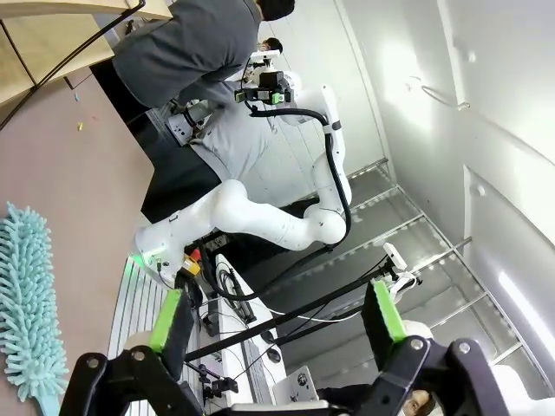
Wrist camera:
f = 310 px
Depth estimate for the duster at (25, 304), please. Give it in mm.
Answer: roughly 316 mm
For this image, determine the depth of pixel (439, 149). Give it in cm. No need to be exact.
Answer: roughly 269 cm
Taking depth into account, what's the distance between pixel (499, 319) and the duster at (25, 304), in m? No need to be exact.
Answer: roughly 3.24 m
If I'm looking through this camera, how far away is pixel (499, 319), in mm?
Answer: roughly 2308 mm
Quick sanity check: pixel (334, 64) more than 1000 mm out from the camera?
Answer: yes
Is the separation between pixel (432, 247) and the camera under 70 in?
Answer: no
